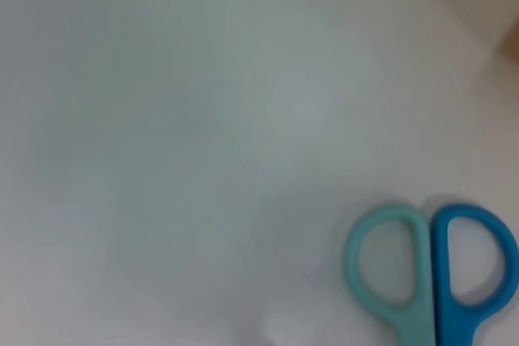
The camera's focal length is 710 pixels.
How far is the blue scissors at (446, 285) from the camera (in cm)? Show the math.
True size ~ 5.0 cm
Opposite edges: (348, 285), (518, 285)
Size in pixels = 518 - 348 = 170 px
Distance from the camera = focal length * true size / size in pixels = 710 * 5.0 / 170 = 20.9 cm
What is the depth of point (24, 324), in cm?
22.5
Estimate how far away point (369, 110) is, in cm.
23.0
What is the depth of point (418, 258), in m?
0.218
